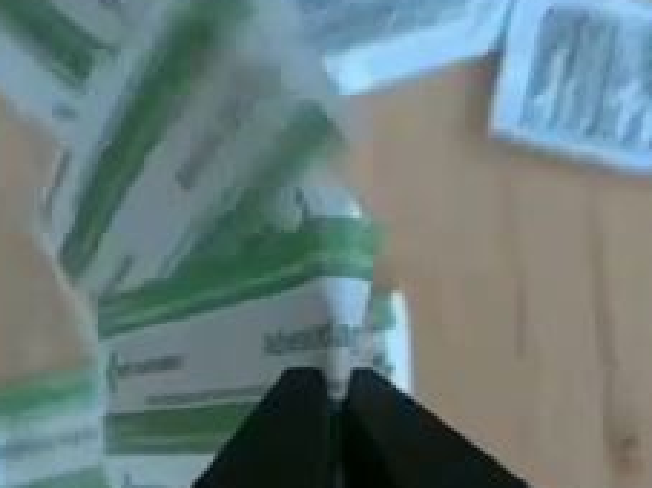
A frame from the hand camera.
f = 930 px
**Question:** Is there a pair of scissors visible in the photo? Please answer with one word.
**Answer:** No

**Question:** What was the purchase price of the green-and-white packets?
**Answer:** The purchase price of the packets cannot be determined from the photo.

**Question:** Distance from camera to the surface at x=360, y=156: does it exceed 0.3 m?
**Answer:** No.

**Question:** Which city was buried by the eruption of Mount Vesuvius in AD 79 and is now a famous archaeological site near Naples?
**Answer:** The city of Pompeii was buried by that eruption.

**Question:** the depth at the surface at x=524, y=15? Measure in meters.
**Answer:** 0.172 m.

**Question:** quick check: the green-and-white strip packets near x=251, y=325 or the surface at x=641, y=423 closer to cam?
**Answer:** The green-and-white strip packets near x=251, y=325.

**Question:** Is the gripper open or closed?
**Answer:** The gripper is closed, with its dark fingertips brought together.

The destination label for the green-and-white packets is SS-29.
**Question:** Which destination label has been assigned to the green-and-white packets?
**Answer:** The assigned destination label is SS-29.

